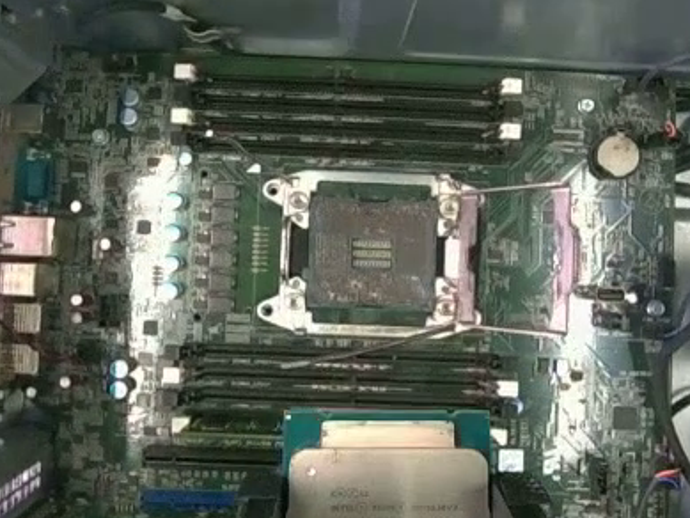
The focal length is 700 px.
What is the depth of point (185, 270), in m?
0.326
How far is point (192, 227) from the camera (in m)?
0.327
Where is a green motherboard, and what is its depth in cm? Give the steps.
Pixel: (282, 229)
Opposite edges: (43, 306), (664, 325)
Size in pixels = sqrt((664 - 43)**2 + (325 - 306)**2) = 621 px
True size ~ 28.9 cm
Depth = focal length * true size / size in pixels = 700 * 28.9 / 621 = 32.6 cm
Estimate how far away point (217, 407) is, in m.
0.320
